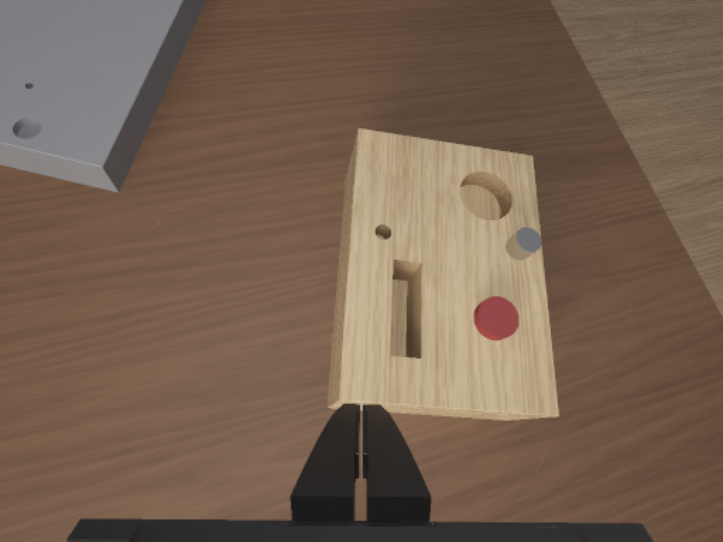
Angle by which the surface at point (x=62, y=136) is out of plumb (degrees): 90 degrees
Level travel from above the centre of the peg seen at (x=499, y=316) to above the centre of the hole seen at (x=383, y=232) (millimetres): 72 mm
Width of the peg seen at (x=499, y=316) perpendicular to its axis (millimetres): 21 mm
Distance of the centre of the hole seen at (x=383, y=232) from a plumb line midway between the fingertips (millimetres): 96 mm
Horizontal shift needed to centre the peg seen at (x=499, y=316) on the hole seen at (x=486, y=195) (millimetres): 73 mm
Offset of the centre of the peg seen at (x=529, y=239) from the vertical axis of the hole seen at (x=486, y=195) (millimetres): 35 mm
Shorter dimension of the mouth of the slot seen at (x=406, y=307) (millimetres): 15 mm
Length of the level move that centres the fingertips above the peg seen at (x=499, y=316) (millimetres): 92 mm
